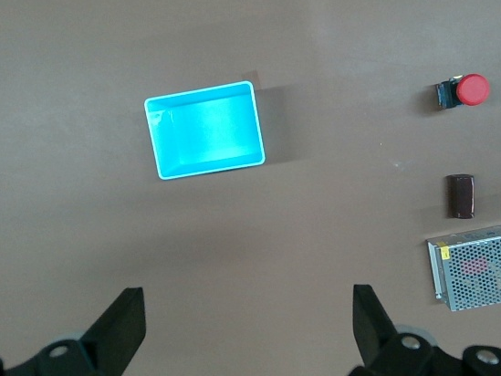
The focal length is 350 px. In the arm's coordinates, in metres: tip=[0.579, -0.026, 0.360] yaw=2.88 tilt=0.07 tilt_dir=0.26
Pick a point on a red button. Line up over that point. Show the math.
Red button: pixel (474, 86)
Where the gripper would land: (281, 171)
Offset right in the picture ≈ 0.244 m
Offset up in the picture ≈ 0.115 m
Picture right, in the arm's axes = (cos(yaw), sin(yaw)) = (cos(2.88), sin(2.88)) = (-0.966, 0.259)
Picture up, in the arm's axes = (-sin(yaw), cos(yaw)) = (-0.259, -0.966)
Move = offset right × picture right + offset up × picture up = 0.244 × (-0.966, 0.259) + 0.115 × (-0.259, -0.966) = (-0.265, -0.048) m
Goal = tip + move = (0.579, -0.026) + (-0.265, -0.048) = (0.314, -0.074) m
Length of the move = √((-0.265)² + (-0.048)²) = 0.269 m
Lined up already (within 0.02 m)? 0.269 ≥ 0.02, so no
